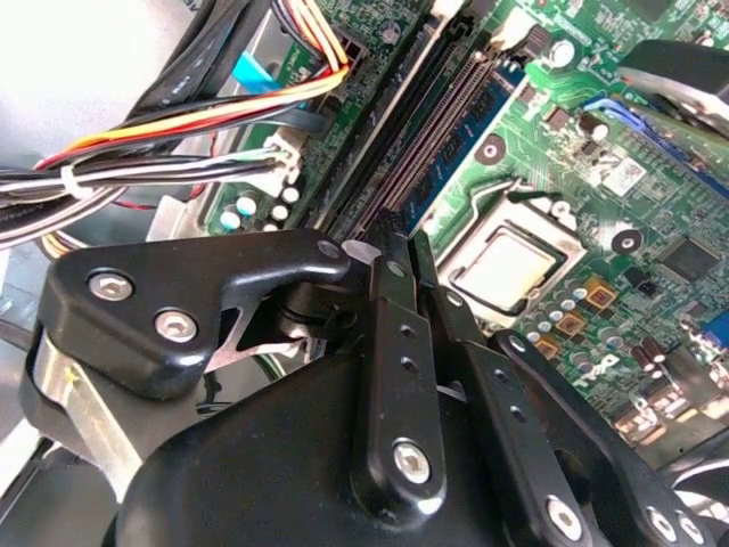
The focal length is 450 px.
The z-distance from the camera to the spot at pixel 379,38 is 15 cm.
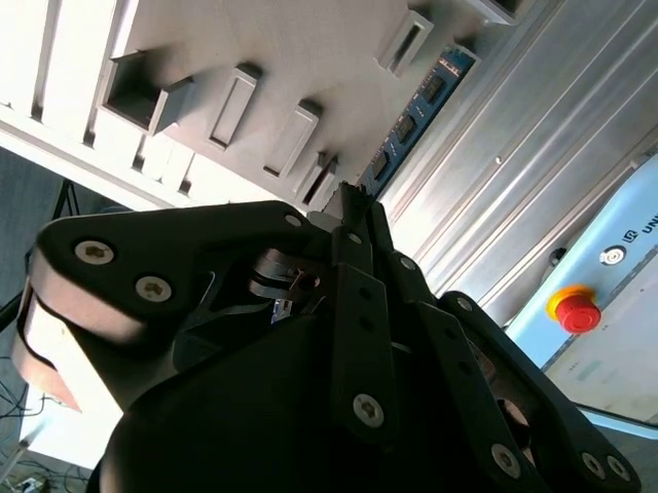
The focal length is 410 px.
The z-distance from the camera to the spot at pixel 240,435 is 6 cm.
